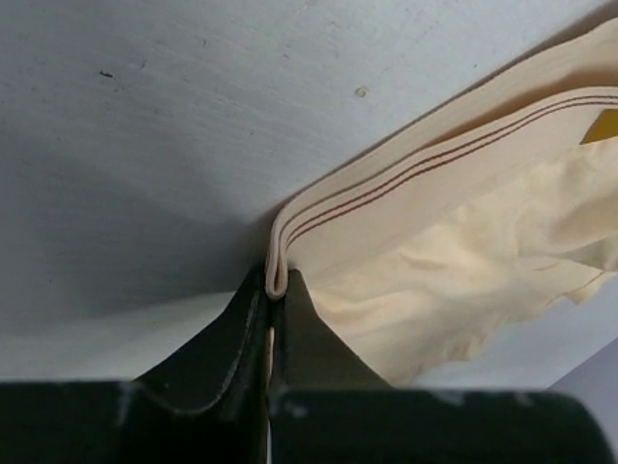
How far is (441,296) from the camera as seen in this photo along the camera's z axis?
8.90 inches

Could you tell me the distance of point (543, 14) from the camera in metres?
0.124

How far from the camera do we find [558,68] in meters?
0.138

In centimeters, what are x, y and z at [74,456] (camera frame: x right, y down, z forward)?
(-1.3, 1.3, 3.1)

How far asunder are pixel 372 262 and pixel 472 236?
1.87 inches

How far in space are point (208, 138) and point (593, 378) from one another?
90.9cm

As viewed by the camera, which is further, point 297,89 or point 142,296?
point 142,296

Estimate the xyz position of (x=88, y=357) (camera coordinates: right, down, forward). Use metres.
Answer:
(-0.056, 0.032, 0.139)

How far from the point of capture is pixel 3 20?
0.222 ft

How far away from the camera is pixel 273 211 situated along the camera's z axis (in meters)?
0.130

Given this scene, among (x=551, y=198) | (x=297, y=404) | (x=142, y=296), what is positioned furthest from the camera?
(x=551, y=198)

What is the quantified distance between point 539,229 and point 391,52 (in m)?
0.128

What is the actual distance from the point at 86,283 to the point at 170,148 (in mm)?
38

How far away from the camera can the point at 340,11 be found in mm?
94

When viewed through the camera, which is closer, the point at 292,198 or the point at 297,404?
the point at 297,404

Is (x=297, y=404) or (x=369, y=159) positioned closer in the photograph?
(x=297, y=404)

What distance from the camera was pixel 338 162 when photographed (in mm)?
128

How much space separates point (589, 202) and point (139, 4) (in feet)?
0.614

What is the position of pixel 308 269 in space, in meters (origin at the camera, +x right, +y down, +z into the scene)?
(0.000, 0.010, 0.154)

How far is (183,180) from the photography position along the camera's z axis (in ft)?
0.350

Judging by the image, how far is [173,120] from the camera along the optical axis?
0.094 metres

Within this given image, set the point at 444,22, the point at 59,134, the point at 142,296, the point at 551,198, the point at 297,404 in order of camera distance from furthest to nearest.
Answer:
the point at 551,198 → the point at 142,296 → the point at 444,22 → the point at 59,134 → the point at 297,404

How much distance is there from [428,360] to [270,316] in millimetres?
212
